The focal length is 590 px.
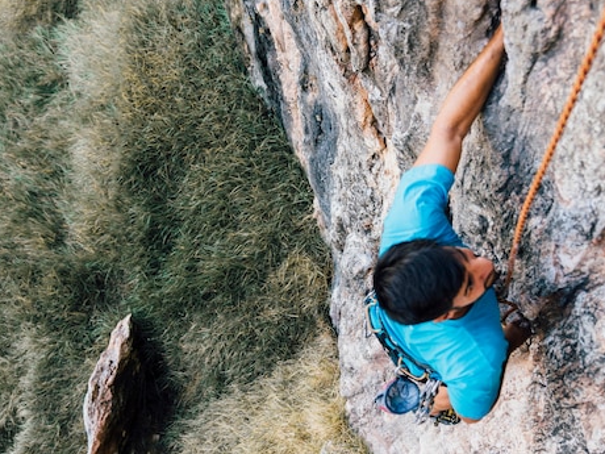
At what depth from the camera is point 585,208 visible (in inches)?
68.1

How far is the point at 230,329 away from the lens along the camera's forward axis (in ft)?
15.2

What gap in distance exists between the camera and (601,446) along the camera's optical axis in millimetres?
1921

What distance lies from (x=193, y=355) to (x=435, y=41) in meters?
3.38

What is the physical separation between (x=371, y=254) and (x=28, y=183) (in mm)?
3399

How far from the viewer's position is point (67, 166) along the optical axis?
5.34 m

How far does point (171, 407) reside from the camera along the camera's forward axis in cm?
476

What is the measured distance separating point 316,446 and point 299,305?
1099 mm

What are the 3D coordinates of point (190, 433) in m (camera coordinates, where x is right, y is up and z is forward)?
(-0.87, -1.60, 4.55)

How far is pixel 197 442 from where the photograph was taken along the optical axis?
14.7 feet

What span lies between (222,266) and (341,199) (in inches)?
53.8

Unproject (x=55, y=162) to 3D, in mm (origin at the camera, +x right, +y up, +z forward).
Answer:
(-2225, 582, 5379)

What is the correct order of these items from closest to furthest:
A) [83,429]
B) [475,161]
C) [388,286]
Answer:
[388,286], [475,161], [83,429]

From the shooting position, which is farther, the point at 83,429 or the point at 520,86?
the point at 83,429

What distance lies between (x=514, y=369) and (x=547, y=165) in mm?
998

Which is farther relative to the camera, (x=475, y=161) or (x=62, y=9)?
(x=62, y=9)

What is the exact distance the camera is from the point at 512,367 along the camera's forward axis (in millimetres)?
2381

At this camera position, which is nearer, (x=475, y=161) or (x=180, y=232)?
(x=475, y=161)

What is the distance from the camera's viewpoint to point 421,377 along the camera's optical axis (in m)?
2.29

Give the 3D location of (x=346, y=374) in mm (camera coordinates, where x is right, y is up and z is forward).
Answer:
(306, -1018, 4028)

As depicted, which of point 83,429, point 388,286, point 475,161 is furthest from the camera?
point 83,429

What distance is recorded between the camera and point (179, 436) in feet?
15.1

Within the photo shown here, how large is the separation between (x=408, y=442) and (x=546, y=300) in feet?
5.67
